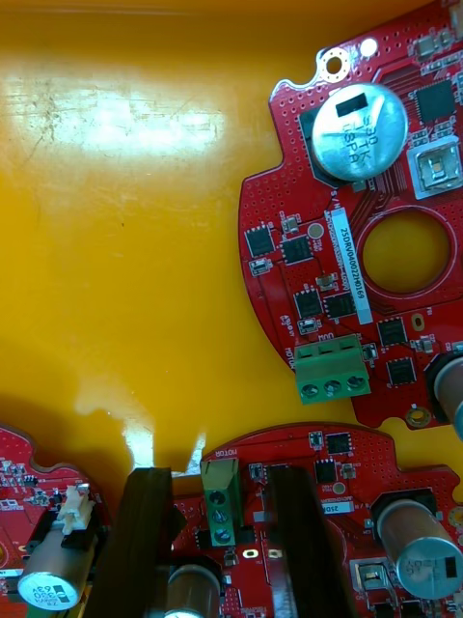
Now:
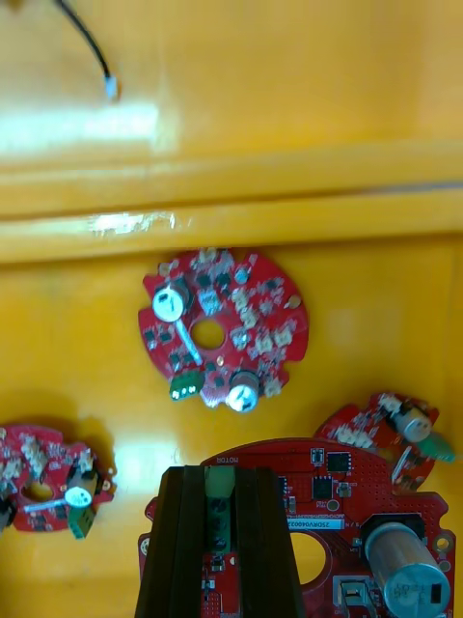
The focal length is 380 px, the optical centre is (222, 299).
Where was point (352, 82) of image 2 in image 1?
out of view
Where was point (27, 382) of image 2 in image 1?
out of view
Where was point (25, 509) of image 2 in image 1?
out of view
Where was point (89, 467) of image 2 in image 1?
[81, 523]
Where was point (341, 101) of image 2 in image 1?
out of view
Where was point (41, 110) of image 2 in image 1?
out of view
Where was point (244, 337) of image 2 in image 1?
out of view
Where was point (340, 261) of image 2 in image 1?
out of view
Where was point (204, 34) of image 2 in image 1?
out of view
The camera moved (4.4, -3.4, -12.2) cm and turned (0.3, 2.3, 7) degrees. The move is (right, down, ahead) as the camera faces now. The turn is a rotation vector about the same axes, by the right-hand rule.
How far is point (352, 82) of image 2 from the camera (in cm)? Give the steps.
Same point in image 1: out of view, so can't triangulate
Depth ~ 18.3 cm
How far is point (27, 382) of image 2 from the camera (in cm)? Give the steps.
Same point in image 1: out of view, so can't triangulate
Depth ~ 22.2 cm
